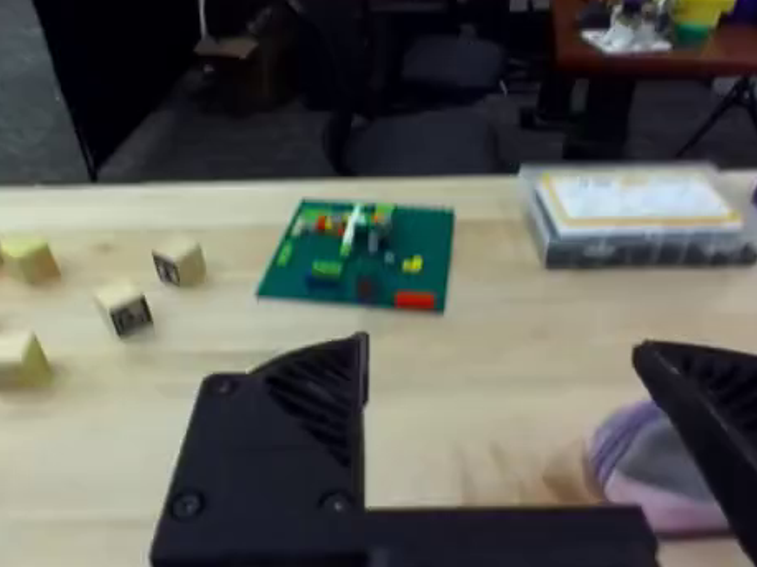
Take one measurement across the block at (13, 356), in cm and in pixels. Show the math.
Real size ≈ 4.4 cm
Opposite edges: (9, 332), (19, 391)
Size in pixels = √((19 - 9)² + (391 - 332)²) = 60 px
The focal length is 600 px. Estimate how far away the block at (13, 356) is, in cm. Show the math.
Distance = focal length · real size / size in pixels = 600 · 4.4 / 60 = 44.0 cm
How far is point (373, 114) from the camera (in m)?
1.86
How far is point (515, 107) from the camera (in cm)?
269.5
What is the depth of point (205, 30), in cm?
340.9
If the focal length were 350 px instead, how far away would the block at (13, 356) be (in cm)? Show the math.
Distance = focal length · real size / size in pixels = 350 · 4.4 / 60 = 25.7 cm
